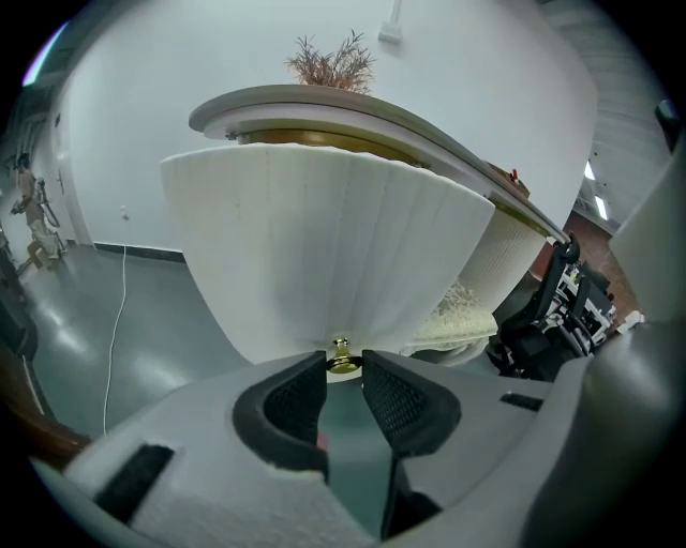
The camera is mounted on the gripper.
In this picture, how far from the camera is the spot at pixel (420, 337)? Report lengths in centimeters. Just the number.
=> 33.4
Find how much deeper the spot at pixel (479, 322) is than the spot at pixel (348, 359) in this image. Report lengths in centimeters. Just the number.
=> 26.3
From the camera's viewpoint, is the spot at pixel (479, 257) closer in than the spot at pixel (444, 346)? (Y/N)
=> N
Give me the depth of the spot at pixel (465, 283). Report lengths in centimeters. Just the number.
=> 51.6
Find the distance between the spot at pixel (393, 362) and the camera. Report lengths in centimeters. Just the number.
=> 8.8
Could you work out the distance between the spot at pixel (348, 359) and the spot at pixel (479, 322)? Report lengths in centimeters. Just the number.
=> 47.3
